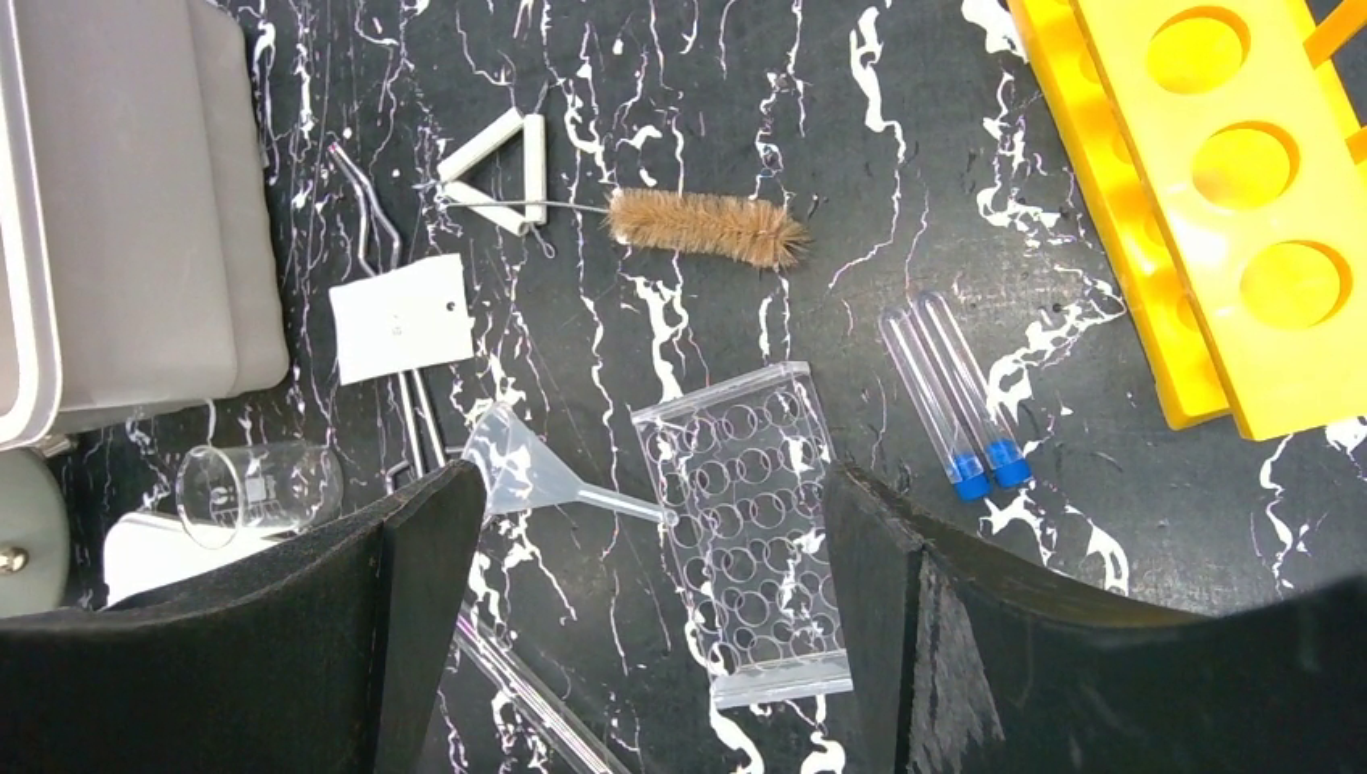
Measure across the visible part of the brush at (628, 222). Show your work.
True span ≈ 2.5 cm
Endpoints: (625, 242), (634, 188)
Span in the image = √((634 − 625)² + (242 − 188)²) = 55 px
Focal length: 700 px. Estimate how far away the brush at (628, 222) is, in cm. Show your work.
Distance from the camera = focal length × true span ÷ span in the image = 700 × 2.5 ÷ 55 = 31.8 cm
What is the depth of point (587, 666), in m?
0.366
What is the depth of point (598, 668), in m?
0.363
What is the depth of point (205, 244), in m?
0.395
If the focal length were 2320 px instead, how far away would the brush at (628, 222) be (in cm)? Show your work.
Distance from the camera = focal length × true span ÷ span in the image = 2320 × 2.5 ÷ 55 = 105.5 cm
